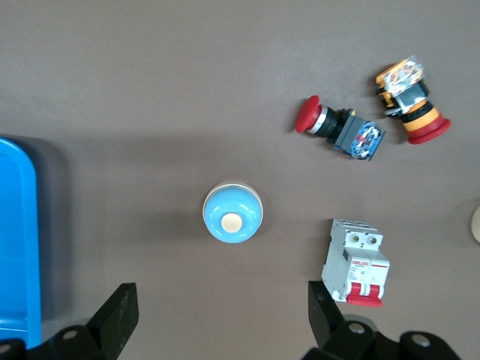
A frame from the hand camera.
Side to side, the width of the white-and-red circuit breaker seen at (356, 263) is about 6.6 cm.
